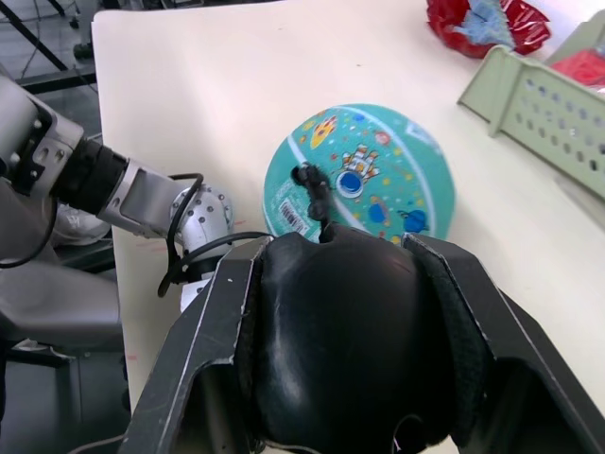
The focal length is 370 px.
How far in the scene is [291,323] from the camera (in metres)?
0.065

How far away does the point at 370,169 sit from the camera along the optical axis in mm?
280

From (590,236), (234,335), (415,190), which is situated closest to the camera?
(234,335)

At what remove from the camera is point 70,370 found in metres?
1.078

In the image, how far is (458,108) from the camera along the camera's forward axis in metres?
0.569

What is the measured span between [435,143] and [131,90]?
44.8 cm

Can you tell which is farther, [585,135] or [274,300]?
[585,135]

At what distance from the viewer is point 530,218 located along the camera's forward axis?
17.84 inches

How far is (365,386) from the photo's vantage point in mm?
61

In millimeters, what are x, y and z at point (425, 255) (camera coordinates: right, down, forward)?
(27, 7, 80)

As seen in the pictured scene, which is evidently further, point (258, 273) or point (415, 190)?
point (415, 190)

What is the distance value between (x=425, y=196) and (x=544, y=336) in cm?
23.3

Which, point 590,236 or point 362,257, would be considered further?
point 590,236

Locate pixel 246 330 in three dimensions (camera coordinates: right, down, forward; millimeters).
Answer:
(-9, 19, 64)

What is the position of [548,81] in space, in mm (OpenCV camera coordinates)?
(310, -177, 455)

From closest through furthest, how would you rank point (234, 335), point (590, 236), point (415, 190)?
point (234, 335)
point (415, 190)
point (590, 236)

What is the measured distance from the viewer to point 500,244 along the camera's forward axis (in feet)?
1.397

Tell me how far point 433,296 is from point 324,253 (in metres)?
0.023

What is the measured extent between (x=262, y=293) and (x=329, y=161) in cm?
22.6

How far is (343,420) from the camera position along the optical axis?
0.058m

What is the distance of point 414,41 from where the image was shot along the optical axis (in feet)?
2.227

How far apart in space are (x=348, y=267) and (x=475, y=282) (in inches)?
0.91

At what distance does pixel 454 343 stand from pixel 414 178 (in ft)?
0.761
